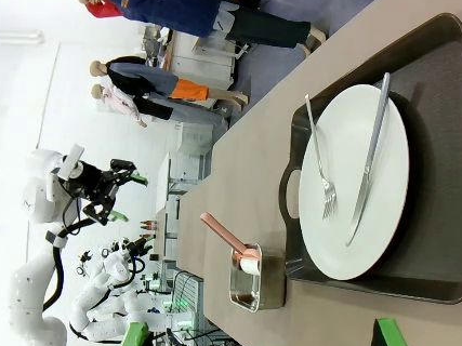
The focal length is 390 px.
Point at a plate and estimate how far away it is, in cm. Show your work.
Location: (345, 124)
Opposite edges: (338, 279), (368, 86)
Size in the image = √((368 − 338)² + (279 − 86)²) = 195 px
Physical size ≈ 25.6 cm
Depth = focal length × physical size / size in the image = 390 × 25.6 / 195 = 51.2 cm
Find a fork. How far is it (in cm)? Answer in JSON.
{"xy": [330, 193], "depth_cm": 55.7}
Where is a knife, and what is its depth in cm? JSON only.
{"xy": [364, 189], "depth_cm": 47.6}
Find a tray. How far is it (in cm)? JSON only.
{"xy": [429, 263], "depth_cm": 38.7}
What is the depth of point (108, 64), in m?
3.500
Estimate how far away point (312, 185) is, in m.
0.603
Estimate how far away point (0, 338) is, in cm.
439.2
